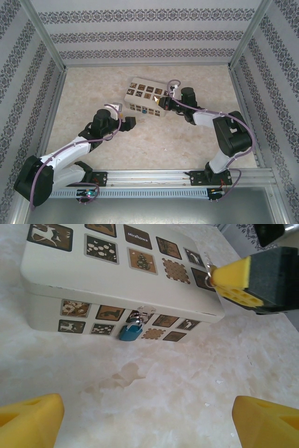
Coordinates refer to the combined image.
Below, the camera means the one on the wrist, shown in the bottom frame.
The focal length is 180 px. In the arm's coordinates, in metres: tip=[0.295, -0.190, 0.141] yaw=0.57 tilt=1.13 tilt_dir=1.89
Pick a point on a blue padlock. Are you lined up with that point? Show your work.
Blue padlock: at (130, 333)
Spot straight below the gripper: (90, 434)
Offset right in the image: about 0.023 m
Offset up in the image: about 0.114 m
Image right, in the arm's axes = (cos(yaw), sin(yaw)) = (cos(0.57), sin(0.57)) = (0.842, 0.540)
Image up, in the arm's axes = (-sin(yaw), cos(yaw)) = (-0.540, 0.842)
Move = offset right * image right + offset up * image up = 0.023 * (0.842, 0.540) + 0.114 * (-0.540, 0.842) = (-0.042, 0.108) m
New position = tip + move = (0.295, -0.190) + (-0.042, 0.108) = (0.253, -0.082) m
Length of the move = sqrt((-0.042)^2 + 0.108^2) = 0.116 m
Lined up (within 0.02 m)? 0.116 >= 0.02, so no
